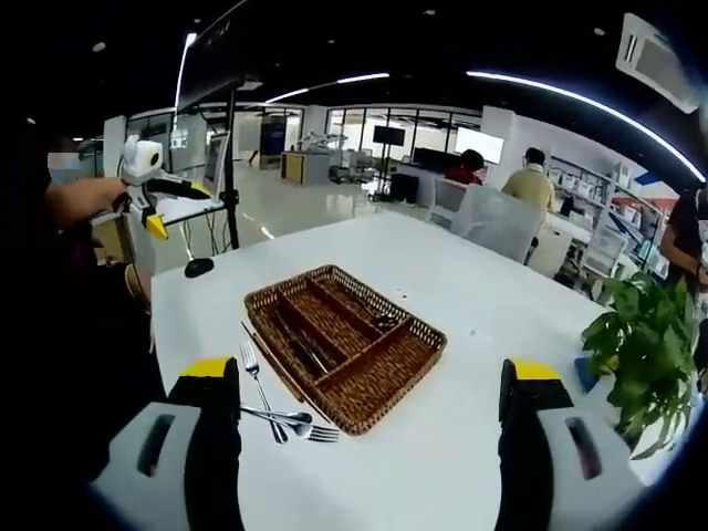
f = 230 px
What's the as-the-crow-flies distance from the white table at pixel column 465, row 321 to the brown wicker cutlery tray at pixel column 346, row 341? (in inches)
Answer: ~12.2in
Distance of the spoon at pixel column 297, row 416 relative to the tripod stand at pixel column 230, row 168? (in inches)
Answer: ~34.2in
Distance between the spot at column 274, row 104 and the spot at column 568, row 258 please
(in inches)
Answer: ~312.5in
Taking the brown wicker cutlery tray at pixel column 346, row 341 as the closer one, how much farther is the white table at pixel column 465, row 321? (in inches)
Answer: ~4.0in
